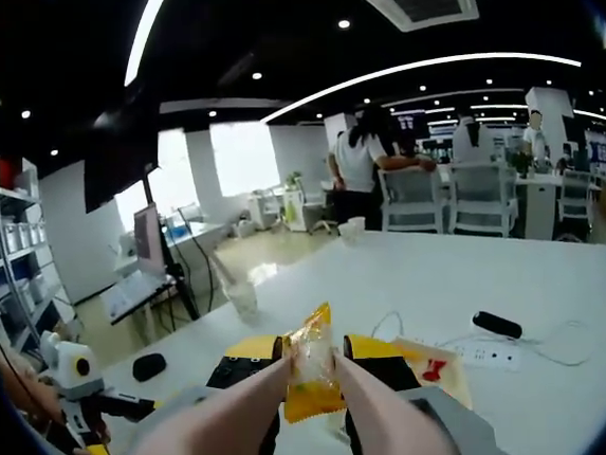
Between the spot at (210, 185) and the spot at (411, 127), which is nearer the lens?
The spot at (411, 127)
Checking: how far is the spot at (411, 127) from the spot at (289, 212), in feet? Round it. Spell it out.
Eight feet
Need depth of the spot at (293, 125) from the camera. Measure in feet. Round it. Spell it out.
Eighteen feet
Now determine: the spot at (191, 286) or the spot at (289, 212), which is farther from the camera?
The spot at (289, 212)
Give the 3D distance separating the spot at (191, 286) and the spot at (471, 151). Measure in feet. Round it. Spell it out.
Ten feet
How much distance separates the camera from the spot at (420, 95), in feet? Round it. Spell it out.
Thirteen feet
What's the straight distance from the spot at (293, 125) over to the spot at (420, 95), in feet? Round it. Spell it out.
Eleven feet
